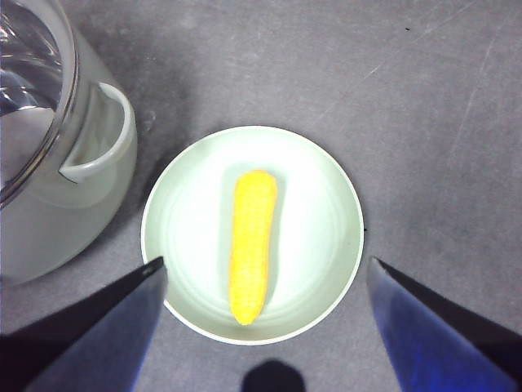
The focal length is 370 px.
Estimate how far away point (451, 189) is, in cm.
36.5
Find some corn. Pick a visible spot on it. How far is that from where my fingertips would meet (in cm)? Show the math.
Where the fingertips would meet: pixel (267, 266), depth ≈ 13.4 cm
Corn: pixel (251, 246), depth ≈ 31.2 cm
Ahead = object depth − fingertip depth = 31.2 − 13.4 = 17.8 cm
Right of the fingertips ≈ -1.3 cm
Down from the fingertips ≈ 1.8 cm
Total distance = √(ahead² + right² + down²) = √(17.8² + (-1.3)² + 1.8²) = 17.9 cm
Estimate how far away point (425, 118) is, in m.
0.390
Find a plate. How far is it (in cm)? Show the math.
Position in the image: (326, 203)
Opposite edges: (206, 136), (300, 333)
Size in pixels = √((300 − 206)² + (333 − 136)²) = 218 px
Real size ≈ 19.9 cm
Distance from the camera = focal length × real size / size in pixels = 370 × 19.9 / 218 = 33.8 cm
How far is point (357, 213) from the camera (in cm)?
33.3
